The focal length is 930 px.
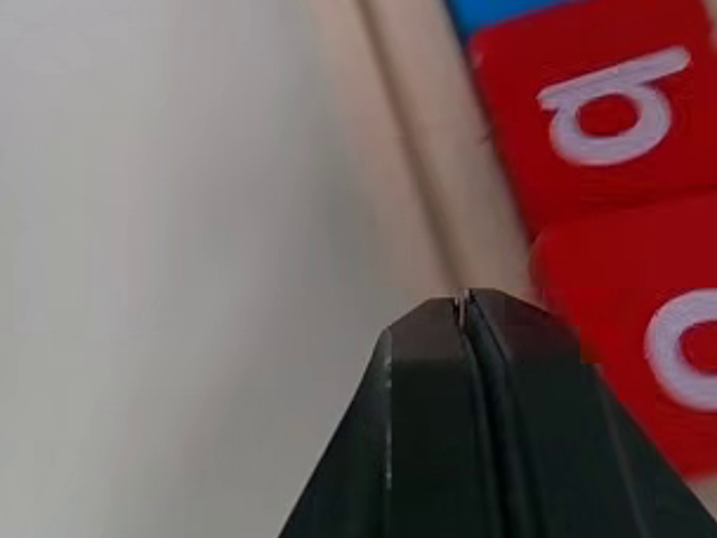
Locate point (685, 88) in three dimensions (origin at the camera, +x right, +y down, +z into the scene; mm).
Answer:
(40, -22, 112)

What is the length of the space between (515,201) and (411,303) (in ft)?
0.061

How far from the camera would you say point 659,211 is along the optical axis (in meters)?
0.107

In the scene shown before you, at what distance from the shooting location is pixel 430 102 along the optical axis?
0.127m

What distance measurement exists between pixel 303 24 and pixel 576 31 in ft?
0.139

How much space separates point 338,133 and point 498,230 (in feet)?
0.092

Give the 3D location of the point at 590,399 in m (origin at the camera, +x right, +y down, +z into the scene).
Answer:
(0.018, 0.010, 0.070)

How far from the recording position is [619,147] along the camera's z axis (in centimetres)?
11.1

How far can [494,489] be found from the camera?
6.6cm

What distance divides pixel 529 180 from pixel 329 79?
0.120ft

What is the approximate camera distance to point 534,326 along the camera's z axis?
83 mm

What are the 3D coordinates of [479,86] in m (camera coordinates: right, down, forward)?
(0.016, -0.024, 0.122)

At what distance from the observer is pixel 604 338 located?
0.103 m

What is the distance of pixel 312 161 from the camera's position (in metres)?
0.132

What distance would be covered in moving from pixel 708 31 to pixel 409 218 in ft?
0.148

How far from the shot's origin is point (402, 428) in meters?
0.069

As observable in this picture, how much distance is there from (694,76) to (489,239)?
3.3 centimetres

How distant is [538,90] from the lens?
116mm
